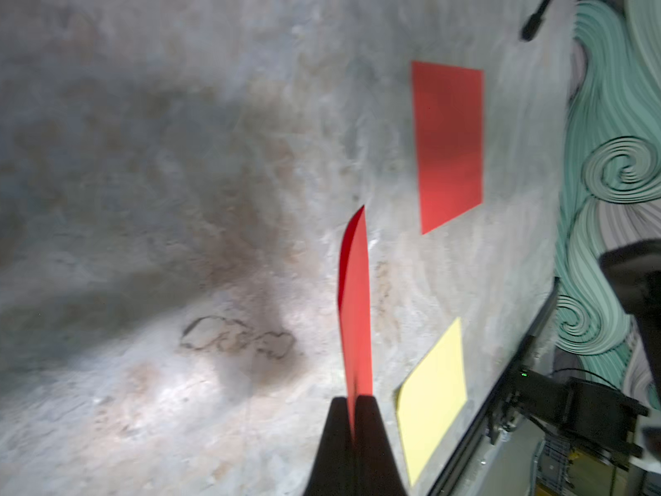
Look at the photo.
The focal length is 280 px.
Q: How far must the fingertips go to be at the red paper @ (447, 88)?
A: approximately 23.8 centimeters
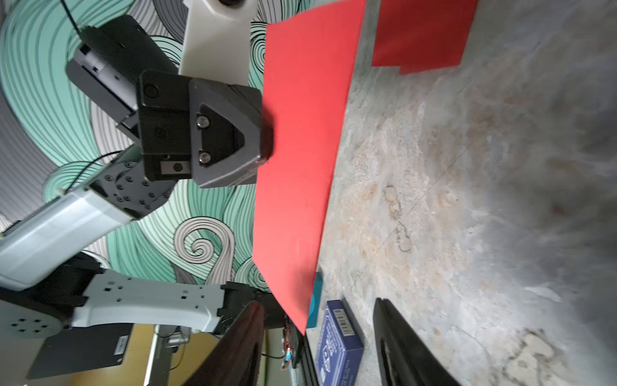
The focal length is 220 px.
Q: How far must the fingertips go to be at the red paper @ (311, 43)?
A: approximately 10.2 centimeters
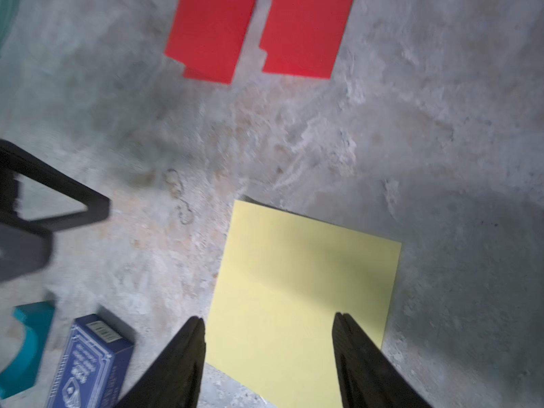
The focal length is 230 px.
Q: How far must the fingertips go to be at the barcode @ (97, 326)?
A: approximately 19.1 centimeters
